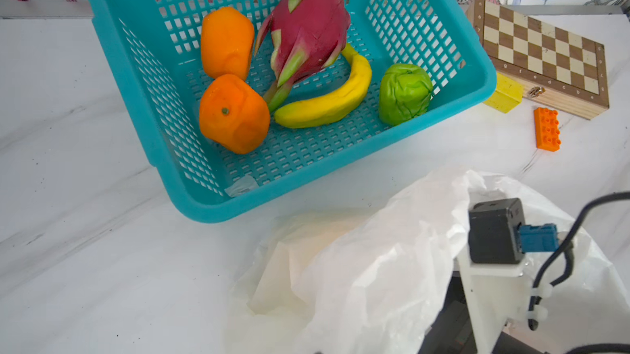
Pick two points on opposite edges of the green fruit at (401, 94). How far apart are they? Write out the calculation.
Real size ~ 6.1 cm
Edge pixels: (380, 92), (430, 99)
Apparent size = sqrt((430 - 380)**2 + (99 - 92)**2) = 50 px
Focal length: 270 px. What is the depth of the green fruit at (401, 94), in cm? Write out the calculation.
Distance from the camera = focal length * real size / apparent size = 270 * 6.1 / 50 = 32.9 cm
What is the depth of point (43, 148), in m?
0.301
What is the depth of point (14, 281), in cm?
26.9
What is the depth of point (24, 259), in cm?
27.4
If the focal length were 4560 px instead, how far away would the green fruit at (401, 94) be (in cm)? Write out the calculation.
Distance from the camera = focal length * real size / apparent size = 4560 * 6.1 / 50 = 556.3 cm
